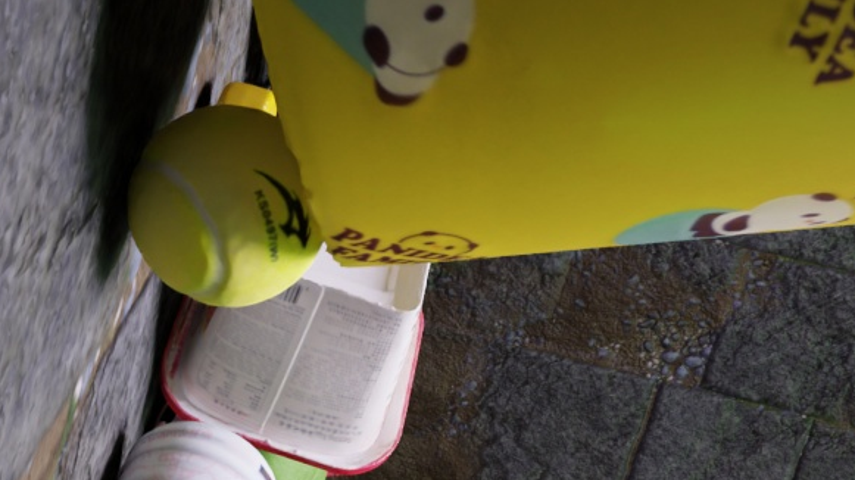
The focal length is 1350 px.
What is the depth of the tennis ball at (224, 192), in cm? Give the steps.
Edge pixels: (220, 101), (220, 307)
Physical size ≈ 6.7 cm
Size in the image = 307 - 101 = 206 px
Depth = focal length * physical size / size in the image = 1350 * 6.7 / 206 = 43.9 cm
